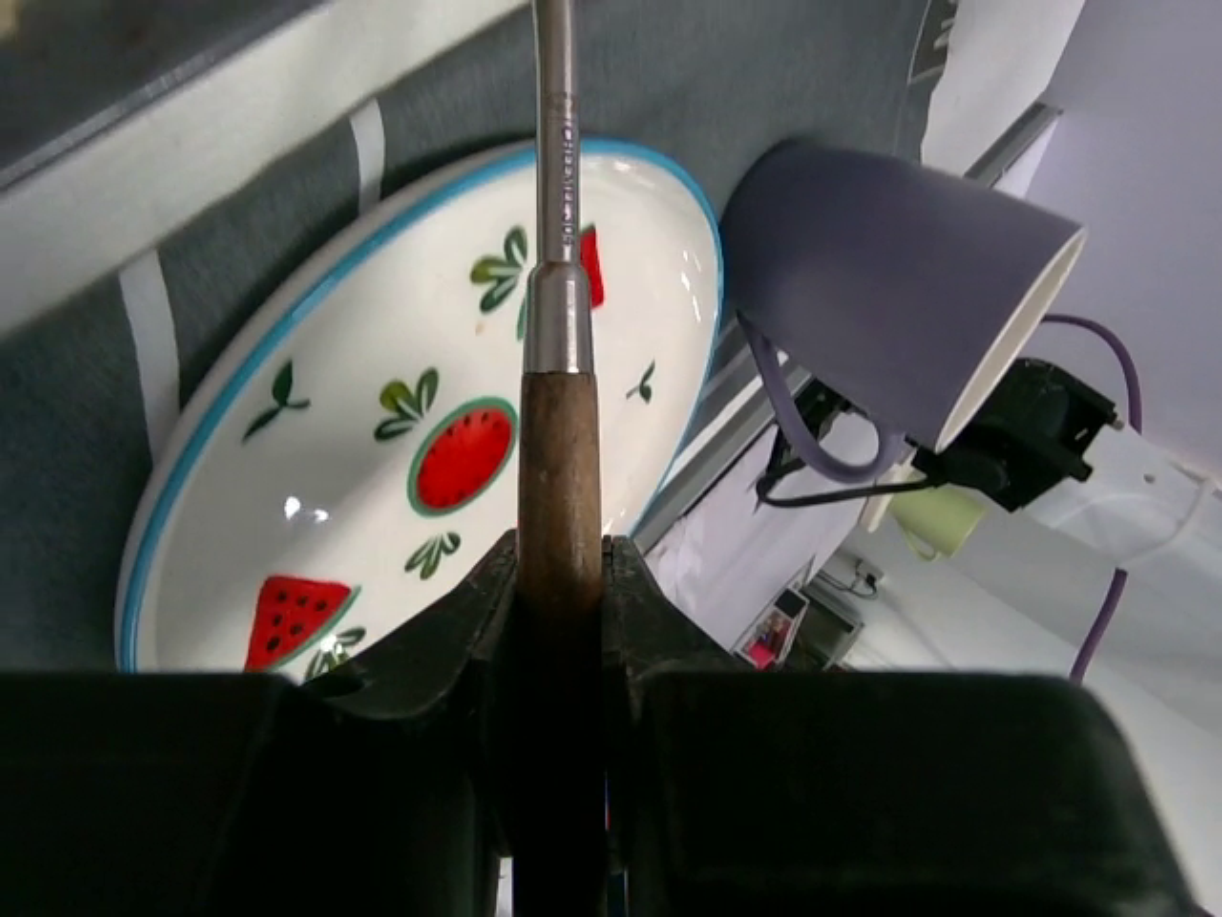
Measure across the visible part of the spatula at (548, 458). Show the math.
Physical size: about 1.1 cm
Endpoints: (520, 458), (598, 458)
Size in pixels = 598 - 520 = 78 px
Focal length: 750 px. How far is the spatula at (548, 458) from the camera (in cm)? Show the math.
Depth = focal length * physical size / size in pixels = 750 * 1.1 / 78 = 10.6 cm
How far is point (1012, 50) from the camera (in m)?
0.42
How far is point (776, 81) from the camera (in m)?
0.23
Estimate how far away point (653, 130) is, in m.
0.20
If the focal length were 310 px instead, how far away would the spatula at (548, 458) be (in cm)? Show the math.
Depth = focal length * physical size / size in pixels = 310 * 1.1 / 78 = 4.4 cm
